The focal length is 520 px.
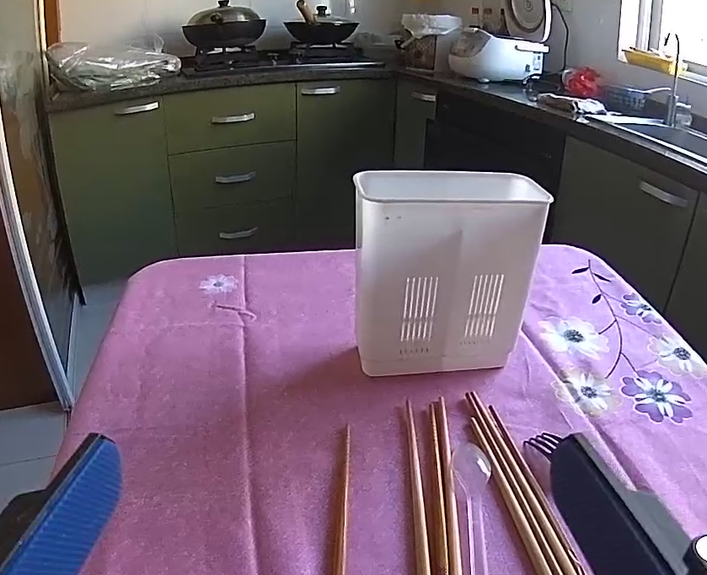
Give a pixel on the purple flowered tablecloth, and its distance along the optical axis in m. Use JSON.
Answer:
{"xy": [238, 385], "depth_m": 0.414}

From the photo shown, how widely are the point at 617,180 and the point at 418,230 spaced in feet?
2.95

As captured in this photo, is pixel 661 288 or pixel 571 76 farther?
pixel 571 76

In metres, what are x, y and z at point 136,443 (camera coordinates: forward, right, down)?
(0.351, -0.161, 0.116)

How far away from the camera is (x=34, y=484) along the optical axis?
1.07 meters

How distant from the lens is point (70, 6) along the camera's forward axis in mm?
1676

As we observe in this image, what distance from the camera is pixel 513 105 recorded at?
130.3 cm

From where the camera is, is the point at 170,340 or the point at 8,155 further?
the point at 8,155

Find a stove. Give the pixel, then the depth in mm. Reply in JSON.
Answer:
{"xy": [272, 56], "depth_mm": 1866}

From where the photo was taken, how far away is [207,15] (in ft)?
5.44

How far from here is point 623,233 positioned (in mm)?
1064

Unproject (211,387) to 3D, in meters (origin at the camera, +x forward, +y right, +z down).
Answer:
(0.410, -0.117, 0.082)

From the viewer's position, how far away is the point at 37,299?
1.15 meters

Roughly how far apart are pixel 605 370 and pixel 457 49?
1.46m

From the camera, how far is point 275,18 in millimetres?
2059

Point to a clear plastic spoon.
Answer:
[476, 554]

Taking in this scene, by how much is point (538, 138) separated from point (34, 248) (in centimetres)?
138.4

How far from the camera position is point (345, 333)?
0.48 metres

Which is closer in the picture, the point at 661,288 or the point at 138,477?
the point at 138,477

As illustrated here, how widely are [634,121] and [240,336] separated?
124.9 cm

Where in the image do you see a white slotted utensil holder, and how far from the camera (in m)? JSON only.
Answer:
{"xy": [451, 273], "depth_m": 0.382}
